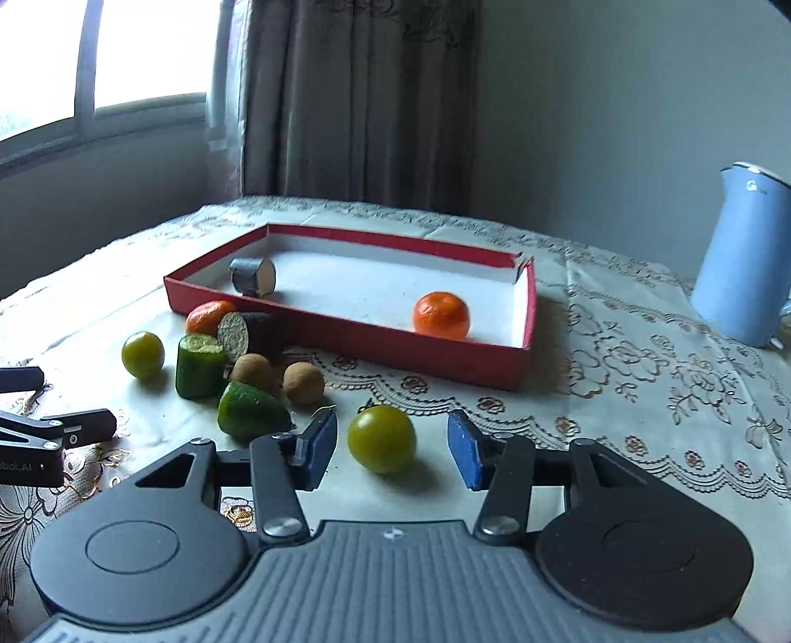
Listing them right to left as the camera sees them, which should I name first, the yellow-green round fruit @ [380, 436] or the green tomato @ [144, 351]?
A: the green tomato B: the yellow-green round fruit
B: the yellow-green round fruit
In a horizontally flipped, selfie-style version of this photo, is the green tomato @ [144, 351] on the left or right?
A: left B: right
B: right
